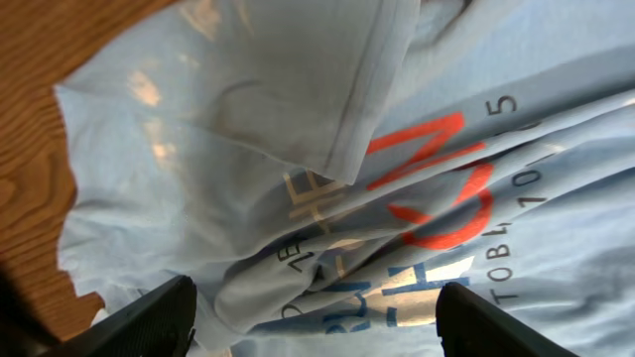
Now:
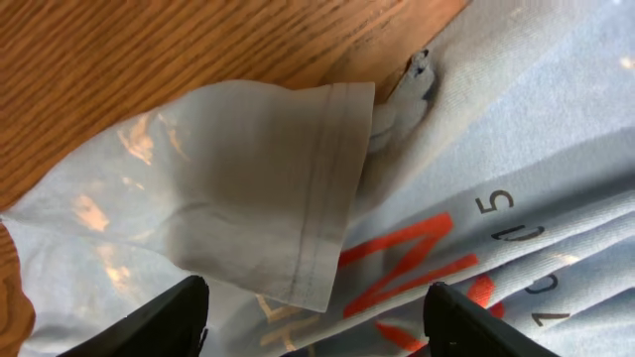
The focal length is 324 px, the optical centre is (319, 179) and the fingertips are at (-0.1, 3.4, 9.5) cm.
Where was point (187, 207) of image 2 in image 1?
[237, 86]
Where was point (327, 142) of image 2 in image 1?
[383, 22]
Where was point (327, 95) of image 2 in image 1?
out of view
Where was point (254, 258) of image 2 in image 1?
[295, 135]
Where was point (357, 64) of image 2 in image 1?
out of view
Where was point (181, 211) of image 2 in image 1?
[231, 90]
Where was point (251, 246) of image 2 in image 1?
[294, 123]
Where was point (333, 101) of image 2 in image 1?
out of view
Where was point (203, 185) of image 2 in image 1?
[259, 65]
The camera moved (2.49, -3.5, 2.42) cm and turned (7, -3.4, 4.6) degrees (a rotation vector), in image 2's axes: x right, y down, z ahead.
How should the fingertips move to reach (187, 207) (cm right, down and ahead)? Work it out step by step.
Match in image 1: (237, 86)
Lens distortion: small
Without the rotation = (237, 86) rotated by (-7, 3.4, -4.6) degrees = (254, 134)
Disparity in y = 134 − 207 = -73 px
Pixels from centre = 134 − 179 = -45 px
Depth = (focal length × move down − pixels from centre × move ahead) / disparity = (324 × (-3.5) − (-45) × 2.42) / (-73) = (-1134 − (-108.9)) / (-73) = -1025.1 / (-73) = 14.0 cm
Right of the camera = (x − centre x) × depth / focal length = (187 − 319) × 14.0 / 324 = -5.7 cm
Down from the camera = (y − centre y) × depth / focal length = (207 − 179) × 14.0 / 324 = 1.2 cm
Offset = (right, down, depth) − fingertips = (-5.7, 1.2, 14.0) − (-0.1, 3.4, 9.5) = (-5.6, -2.2, 4.5) cm
Between the fingers? no
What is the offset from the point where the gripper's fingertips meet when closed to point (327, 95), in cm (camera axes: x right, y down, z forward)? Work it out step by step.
Match in image 1: out of view, so can't triangulate
Depth by eye ≈ 11.8 cm
Right of the camera = (x − centre x) × depth / focal length = (327 − 319) × 11.8 / 324 = 0.3 cm
Down from the camera = (y − centre y) × depth / focal length = (95 − 179) × 11.8 / 324 = -3.1 cm
Offset = (right, down, depth) − fingertips = (0.3, -3.1, 11.8) − (-0.1, 3.4, 9.5) = (0.4, -6.5, 2.3) cm
Between the fingers? no
